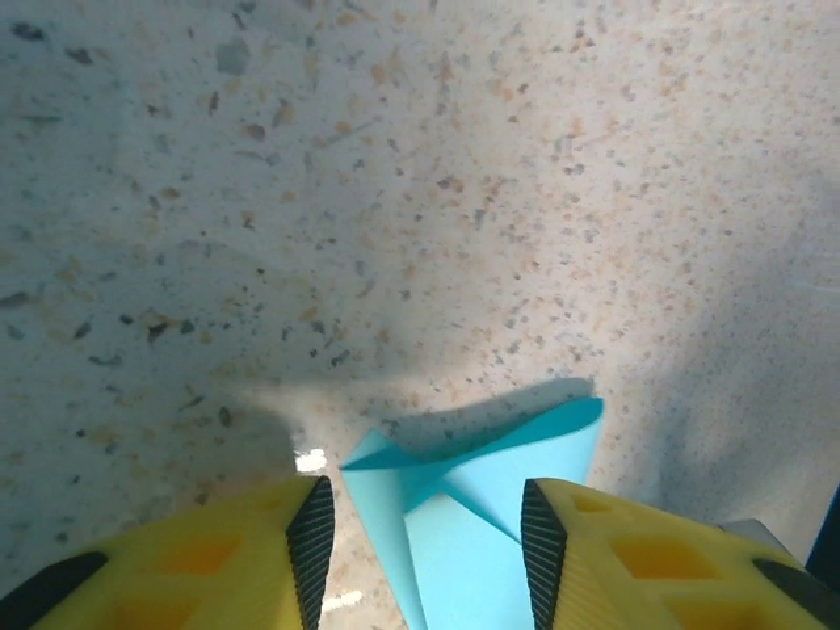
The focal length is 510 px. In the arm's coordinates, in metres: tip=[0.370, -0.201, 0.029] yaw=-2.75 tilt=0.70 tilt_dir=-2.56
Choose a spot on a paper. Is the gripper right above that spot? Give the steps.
Paper: pixel (441, 519)
Spot straight below the gripper: (375, 459)
Gap right in the image ≈ 0.014 m
Gap up in the image ≈ -0.020 m
Image right, in the arm's axes = (cos(yaw), sin(yaw)) = (cos(-2.75), sin(-2.75)) = (-0.924, -0.382)
Image up, in the arm's axes = (-sin(yaw), cos(yaw)) = (0.382, -0.924)
Move = gap right × image right + gap up × image up = 0.014 × (-0.924, -0.382) + (-0.020) × (0.382, -0.924) = (-0.021, 0.013) m
Goal = tip + move = (0.370, -0.201) + (-0.021, 0.013) = (0.349, -0.188) m
Length of the move = √((-0.021)² + 0.013²) = 0.025 m
Lined up (within 0.02 m)? 0.025 ≥ 0.02, so no
